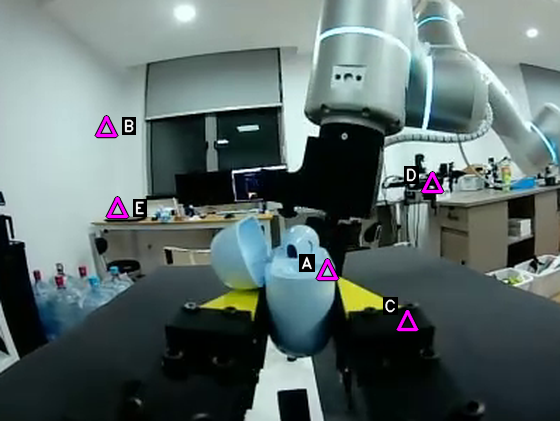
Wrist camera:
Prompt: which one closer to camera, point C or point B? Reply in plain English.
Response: point C

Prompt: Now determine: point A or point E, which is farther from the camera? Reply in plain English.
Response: point E

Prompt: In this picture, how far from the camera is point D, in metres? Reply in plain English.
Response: Approximately 1.88 metres.

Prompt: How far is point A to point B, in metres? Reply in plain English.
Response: Approximately 3.24 metres.

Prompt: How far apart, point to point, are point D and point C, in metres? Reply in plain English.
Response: About 2.08 metres apart.

